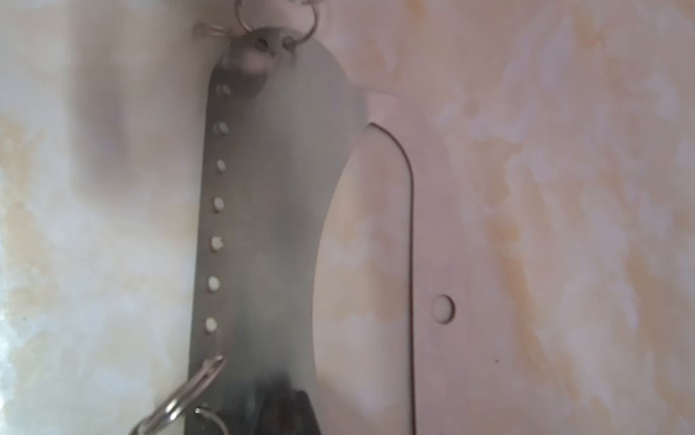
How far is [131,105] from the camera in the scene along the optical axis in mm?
87

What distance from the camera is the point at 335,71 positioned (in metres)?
0.108

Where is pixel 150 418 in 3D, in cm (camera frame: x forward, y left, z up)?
(8.5, 4.8, -4.6)

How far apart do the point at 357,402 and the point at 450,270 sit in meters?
0.044

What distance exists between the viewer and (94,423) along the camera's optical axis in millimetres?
80

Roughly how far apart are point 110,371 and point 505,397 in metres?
0.111

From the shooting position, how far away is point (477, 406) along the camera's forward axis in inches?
4.64

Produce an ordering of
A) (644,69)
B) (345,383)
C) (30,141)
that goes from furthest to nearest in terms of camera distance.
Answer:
1. (644,69)
2. (345,383)
3. (30,141)

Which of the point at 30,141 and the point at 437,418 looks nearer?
the point at 30,141

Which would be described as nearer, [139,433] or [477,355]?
[139,433]

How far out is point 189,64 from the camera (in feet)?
0.304

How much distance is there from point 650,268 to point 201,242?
0.149m

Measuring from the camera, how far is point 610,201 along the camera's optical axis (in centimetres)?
14.2

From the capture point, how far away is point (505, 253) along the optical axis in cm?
12.5

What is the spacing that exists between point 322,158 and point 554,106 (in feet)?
0.275

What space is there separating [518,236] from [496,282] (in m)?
0.016

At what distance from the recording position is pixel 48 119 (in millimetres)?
79

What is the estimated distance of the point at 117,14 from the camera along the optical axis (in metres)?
0.087

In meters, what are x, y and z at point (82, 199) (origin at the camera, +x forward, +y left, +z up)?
(0.081, 0.066, 0.004)

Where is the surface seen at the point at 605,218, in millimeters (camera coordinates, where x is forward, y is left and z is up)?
(141, -84, 0)

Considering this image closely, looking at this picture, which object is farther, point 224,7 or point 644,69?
point 644,69

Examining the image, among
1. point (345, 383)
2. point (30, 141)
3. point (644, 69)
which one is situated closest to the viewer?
point (30, 141)

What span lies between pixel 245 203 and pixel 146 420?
0.055m
